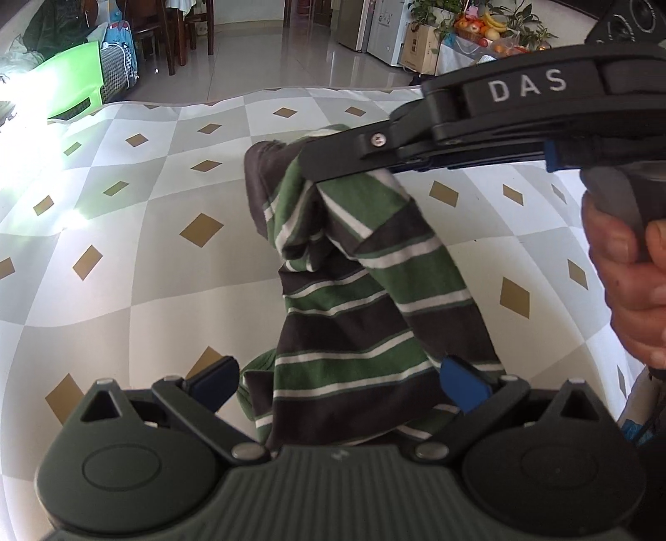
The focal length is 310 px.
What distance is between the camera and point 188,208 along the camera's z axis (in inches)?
14.50

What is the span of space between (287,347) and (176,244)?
0.205 meters

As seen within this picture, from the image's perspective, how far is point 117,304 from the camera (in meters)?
0.276

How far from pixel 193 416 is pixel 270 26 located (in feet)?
15.275

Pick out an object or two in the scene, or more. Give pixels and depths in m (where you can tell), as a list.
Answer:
- striped green shirt [354, 291]
- checkered counter [145, 233]: 0.337 m

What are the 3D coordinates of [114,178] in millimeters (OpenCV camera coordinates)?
(-417, -202, 437)

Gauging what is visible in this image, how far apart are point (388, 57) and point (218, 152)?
2.141m

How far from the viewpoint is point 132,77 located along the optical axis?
1.200m

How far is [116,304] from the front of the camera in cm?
27.6

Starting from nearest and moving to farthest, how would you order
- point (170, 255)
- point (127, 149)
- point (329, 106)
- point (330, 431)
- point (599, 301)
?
point (330, 431) → point (170, 255) → point (599, 301) → point (127, 149) → point (329, 106)

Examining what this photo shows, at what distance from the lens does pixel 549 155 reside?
9.6 cm

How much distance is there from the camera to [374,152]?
104mm

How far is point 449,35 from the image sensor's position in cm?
138.7

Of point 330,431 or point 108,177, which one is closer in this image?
point 330,431

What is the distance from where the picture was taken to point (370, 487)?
49 mm

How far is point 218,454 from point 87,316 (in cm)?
32.7

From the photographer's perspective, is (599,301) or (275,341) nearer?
(275,341)

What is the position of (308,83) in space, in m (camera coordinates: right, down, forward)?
(-0.190, -1.228, 1.573)
